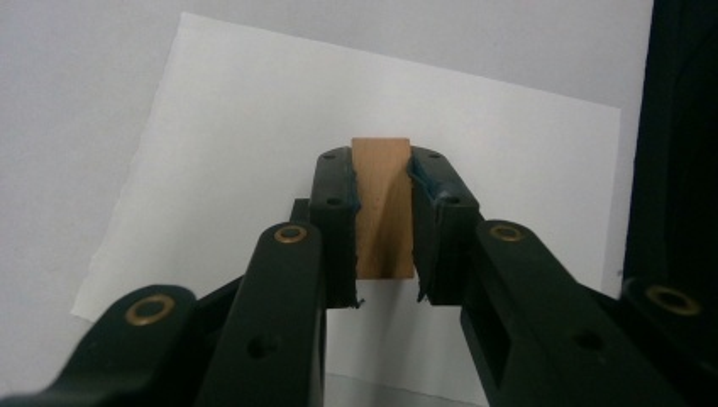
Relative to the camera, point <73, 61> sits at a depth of 119 mm.
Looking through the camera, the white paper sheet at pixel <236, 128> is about 117 mm away.
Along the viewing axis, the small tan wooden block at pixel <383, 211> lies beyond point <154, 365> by 52 mm.
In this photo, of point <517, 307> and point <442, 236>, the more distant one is point <442, 236>.
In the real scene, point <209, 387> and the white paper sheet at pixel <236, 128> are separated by 88 mm, point to point.
